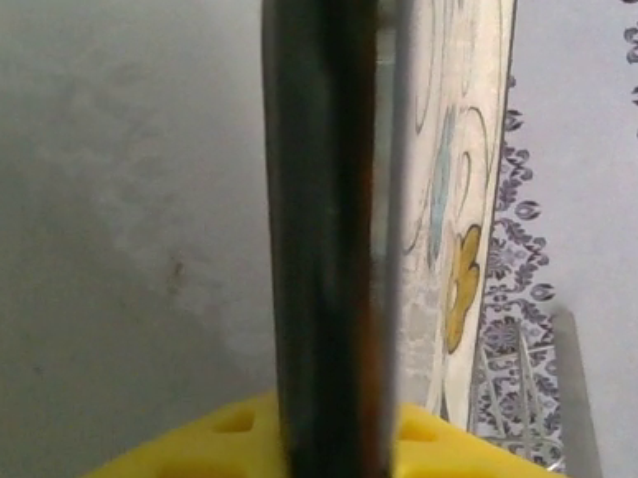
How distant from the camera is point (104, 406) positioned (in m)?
0.167

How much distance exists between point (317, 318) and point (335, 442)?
1.4 cm

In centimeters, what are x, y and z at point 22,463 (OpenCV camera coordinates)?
(-6.3, 4.8, 14.1)

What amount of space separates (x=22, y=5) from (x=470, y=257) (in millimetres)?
154

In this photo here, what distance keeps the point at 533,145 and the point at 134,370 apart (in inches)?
11.58

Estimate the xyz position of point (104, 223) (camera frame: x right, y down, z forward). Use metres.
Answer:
(-0.058, -0.004, 0.177)

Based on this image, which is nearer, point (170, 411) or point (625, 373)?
point (170, 411)

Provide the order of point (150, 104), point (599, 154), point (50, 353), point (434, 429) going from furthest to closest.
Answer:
point (599, 154) → point (150, 104) → point (50, 353) → point (434, 429)

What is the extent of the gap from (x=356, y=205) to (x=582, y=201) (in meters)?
0.377

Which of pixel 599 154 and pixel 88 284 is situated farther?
pixel 599 154

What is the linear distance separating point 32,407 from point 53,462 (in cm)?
1.4

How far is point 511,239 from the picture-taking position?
0.421 meters

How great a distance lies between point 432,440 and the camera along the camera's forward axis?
8.0 centimetres

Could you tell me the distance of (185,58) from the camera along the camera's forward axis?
0.229m

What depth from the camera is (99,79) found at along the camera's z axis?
182 mm

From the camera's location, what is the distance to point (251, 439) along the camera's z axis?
7.8 centimetres

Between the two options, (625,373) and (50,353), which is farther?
(625,373)

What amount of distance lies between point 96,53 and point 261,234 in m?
0.107

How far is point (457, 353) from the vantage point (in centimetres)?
22.8

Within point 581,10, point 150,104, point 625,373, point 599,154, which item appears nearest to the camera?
point 150,104

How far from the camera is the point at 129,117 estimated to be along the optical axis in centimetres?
19.4

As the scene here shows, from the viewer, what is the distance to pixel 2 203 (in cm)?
14.5

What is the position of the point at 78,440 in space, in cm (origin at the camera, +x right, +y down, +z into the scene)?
(-5.7, 4.8, 15.8)
